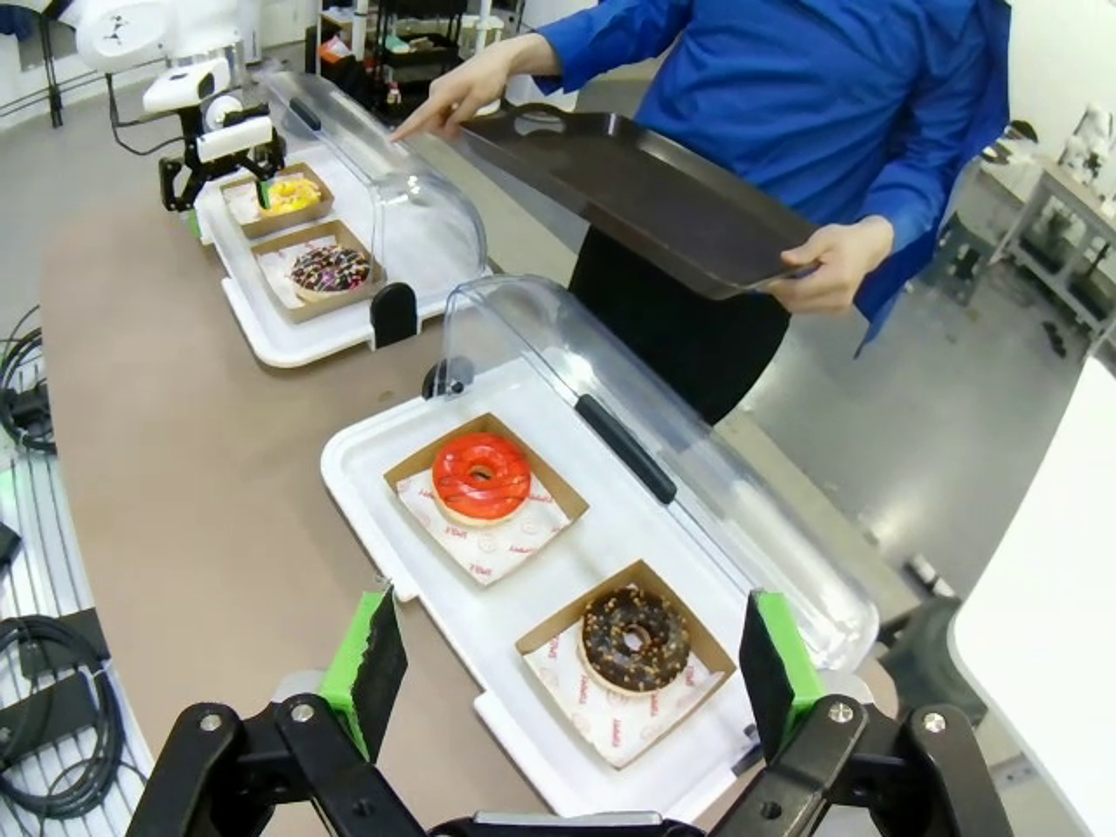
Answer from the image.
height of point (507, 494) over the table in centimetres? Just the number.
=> 4.1
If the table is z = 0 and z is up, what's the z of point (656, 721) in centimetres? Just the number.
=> 1.8
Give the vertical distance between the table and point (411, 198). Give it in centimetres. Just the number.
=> 17.2
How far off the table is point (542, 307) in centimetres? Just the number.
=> 18.2
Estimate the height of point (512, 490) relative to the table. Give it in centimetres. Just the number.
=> 4.2
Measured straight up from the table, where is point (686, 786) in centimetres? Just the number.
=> 2.2
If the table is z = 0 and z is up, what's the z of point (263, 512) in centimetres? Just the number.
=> 0.0
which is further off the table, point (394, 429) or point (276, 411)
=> point (394, 429)
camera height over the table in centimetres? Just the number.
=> 50.7
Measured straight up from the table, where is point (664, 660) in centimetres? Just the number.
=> 3.8
